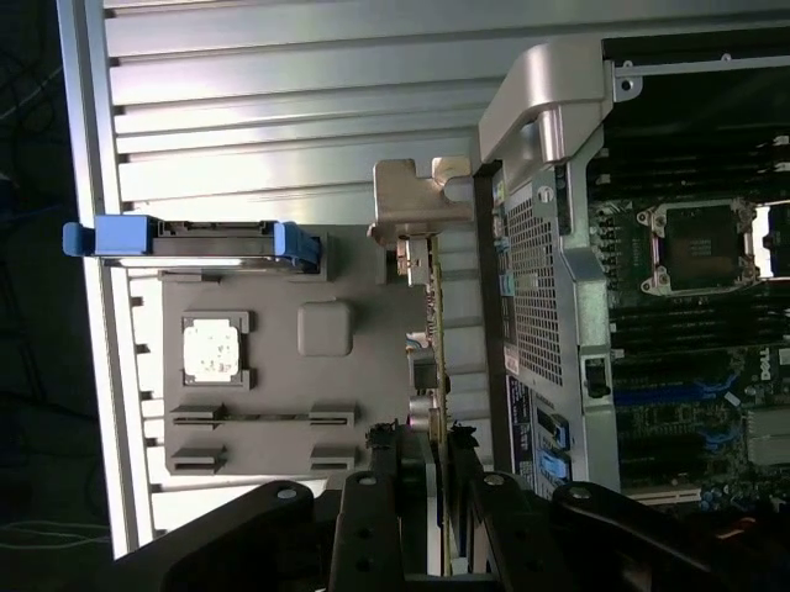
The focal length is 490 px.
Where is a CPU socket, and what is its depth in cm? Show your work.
Pixel: (704, 243)
Edge pixels: (650, 251), (760, 243)
Apparent size = √((760 - 650)² + (251 - 243)²) = 110 px
True size ≈ 8.7 cm
Distance from the camera = focal length × true size / apparent size = 490 × 8.7 / 110 = 38.8 cm
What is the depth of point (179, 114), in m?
0.404
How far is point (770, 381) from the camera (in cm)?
39.6
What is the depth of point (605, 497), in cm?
10.2
